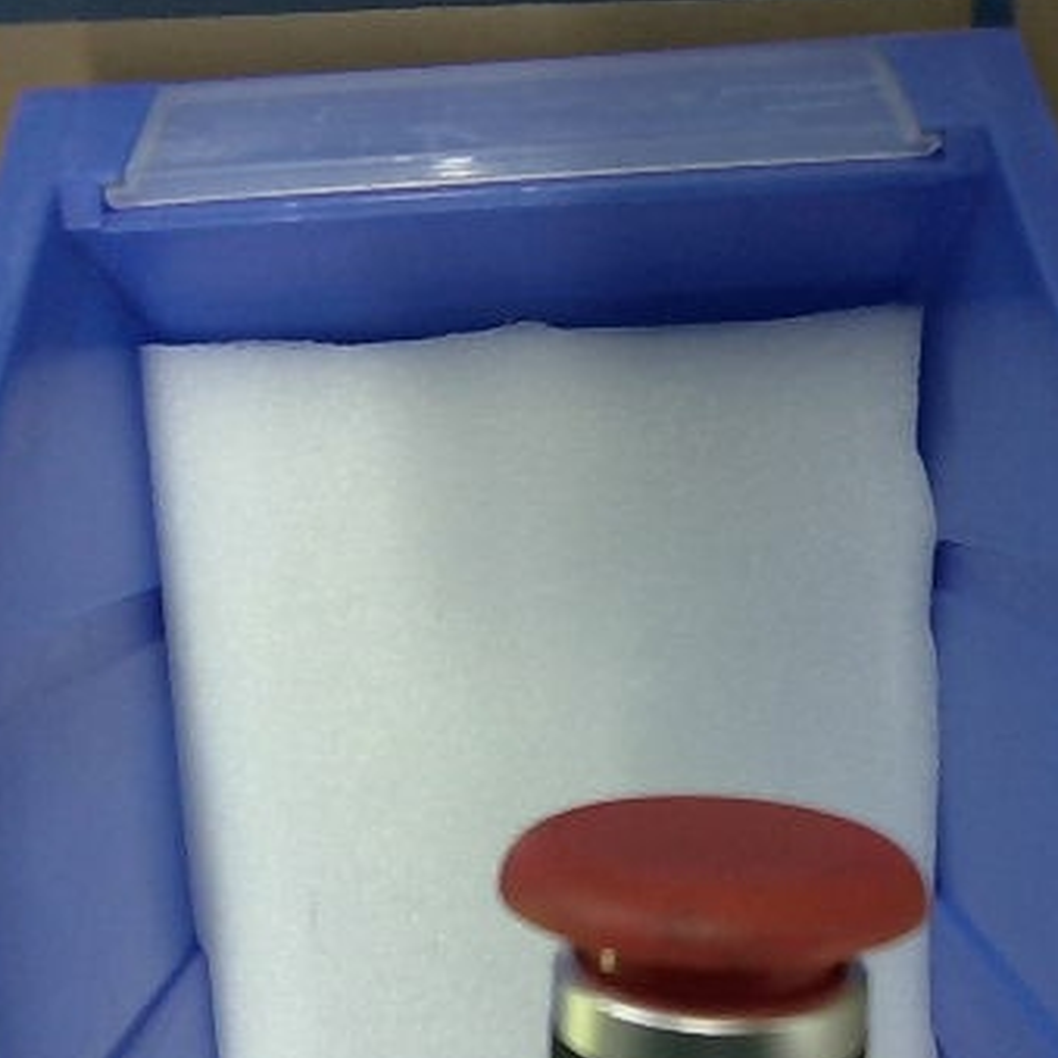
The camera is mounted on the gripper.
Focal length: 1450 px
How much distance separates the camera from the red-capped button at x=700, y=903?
Roughly 14.4 cm
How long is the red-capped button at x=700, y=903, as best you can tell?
Roughly 4.3 cm
